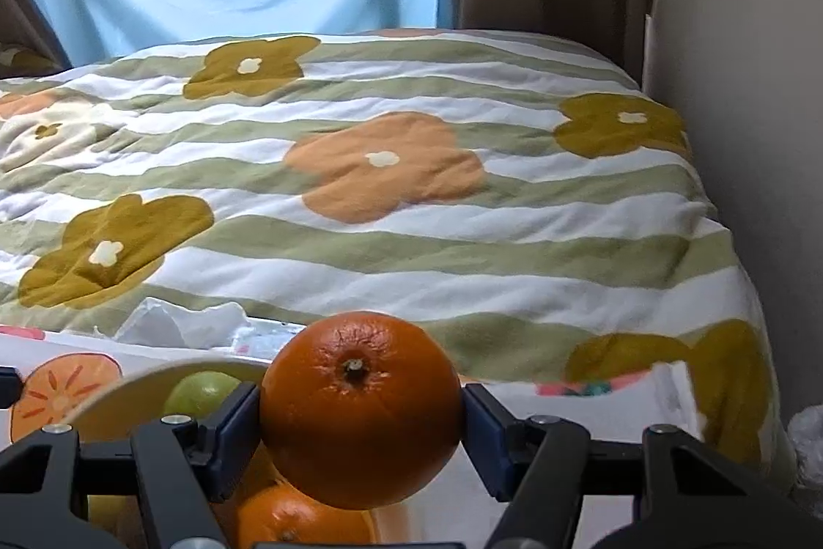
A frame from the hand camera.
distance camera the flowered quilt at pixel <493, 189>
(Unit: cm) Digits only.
72.2
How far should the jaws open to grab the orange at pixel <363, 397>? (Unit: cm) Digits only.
4.8
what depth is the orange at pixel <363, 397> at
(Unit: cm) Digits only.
11.9
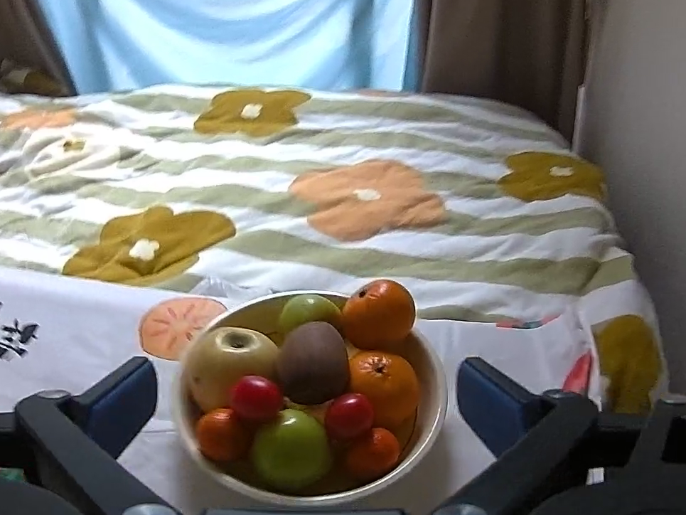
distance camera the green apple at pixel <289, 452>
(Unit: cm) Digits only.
31.0
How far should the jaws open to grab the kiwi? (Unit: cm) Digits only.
4.8
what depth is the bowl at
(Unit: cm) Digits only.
44.6
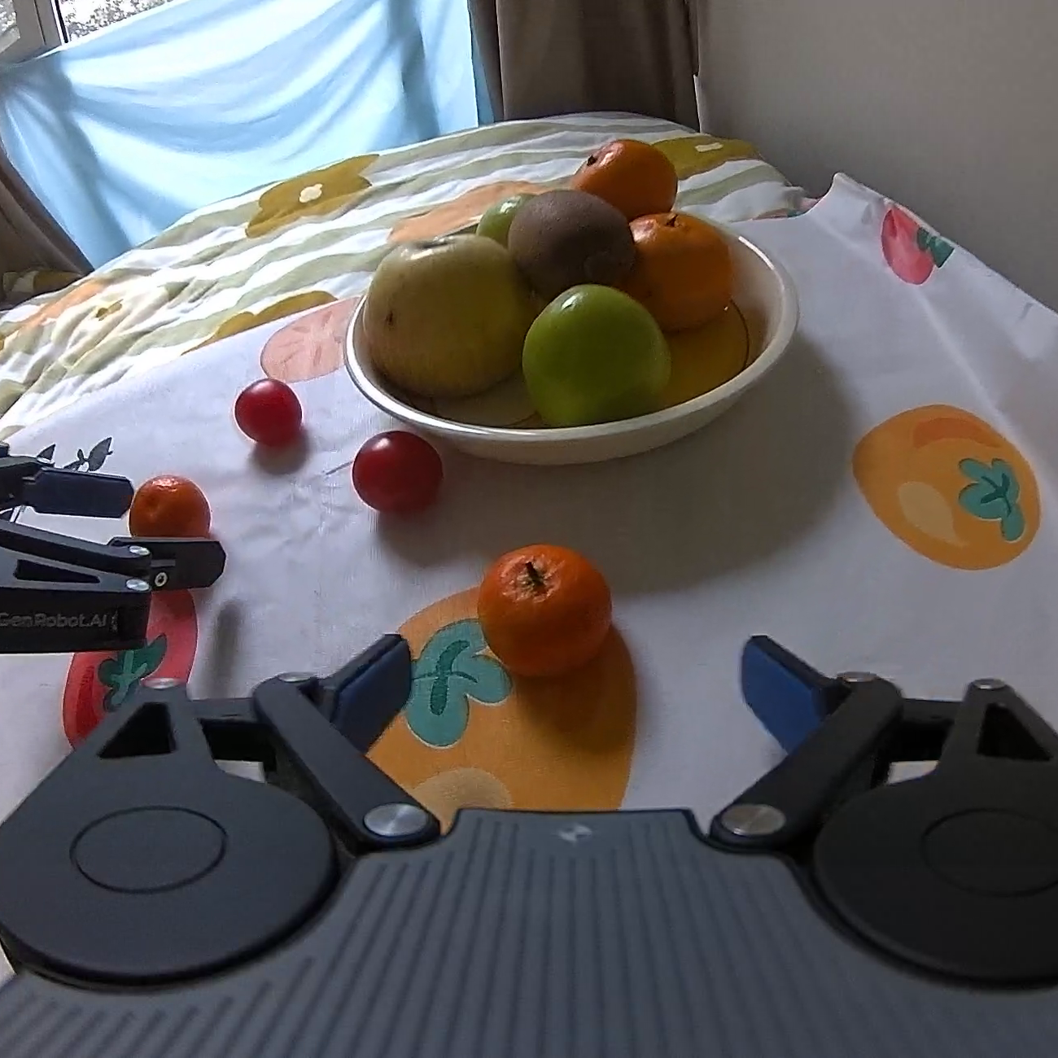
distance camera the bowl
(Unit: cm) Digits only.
25.6
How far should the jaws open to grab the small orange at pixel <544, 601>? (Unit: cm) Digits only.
3.8
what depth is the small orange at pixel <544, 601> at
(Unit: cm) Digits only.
16.2
